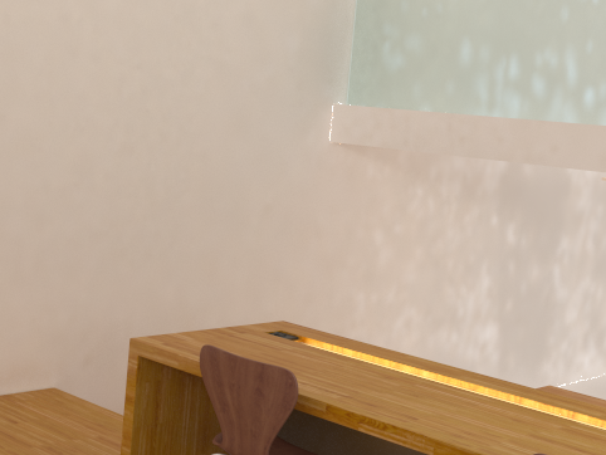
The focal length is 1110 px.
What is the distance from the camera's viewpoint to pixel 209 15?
567 centimetres

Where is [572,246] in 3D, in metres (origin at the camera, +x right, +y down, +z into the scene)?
(2.10, 0.15, 8.90)

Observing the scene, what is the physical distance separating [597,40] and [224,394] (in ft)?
10.3

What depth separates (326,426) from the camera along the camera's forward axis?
13.4 ft

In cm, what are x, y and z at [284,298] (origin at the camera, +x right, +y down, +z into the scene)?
(-11, 41, 642)

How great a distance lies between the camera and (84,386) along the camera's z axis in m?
5.40

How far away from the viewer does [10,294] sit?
5.00 meters

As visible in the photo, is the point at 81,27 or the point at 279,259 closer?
the point at 81,27

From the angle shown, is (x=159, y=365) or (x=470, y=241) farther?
(x=470, y=241)

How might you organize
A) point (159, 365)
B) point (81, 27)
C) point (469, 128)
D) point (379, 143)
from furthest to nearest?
point (379, 143) > point (469, 128) > point (81, 27) > point (159, 365)

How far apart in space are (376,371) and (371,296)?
3452 millimetres

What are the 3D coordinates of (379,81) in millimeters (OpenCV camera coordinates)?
(435, -841, 6414)

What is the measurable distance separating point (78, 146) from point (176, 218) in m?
0.75

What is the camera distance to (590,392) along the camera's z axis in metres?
8.92

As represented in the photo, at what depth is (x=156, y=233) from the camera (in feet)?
18.4

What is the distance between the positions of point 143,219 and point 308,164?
1248mm

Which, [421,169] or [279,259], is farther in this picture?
[421,169]

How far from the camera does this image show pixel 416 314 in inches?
292

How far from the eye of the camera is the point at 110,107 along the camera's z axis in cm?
527

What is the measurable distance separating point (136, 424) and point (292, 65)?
2969 millimetres

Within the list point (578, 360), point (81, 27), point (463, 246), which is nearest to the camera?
point (81, 27)

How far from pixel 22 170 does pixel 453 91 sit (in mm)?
2420

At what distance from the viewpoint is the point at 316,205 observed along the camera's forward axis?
6.51 meters
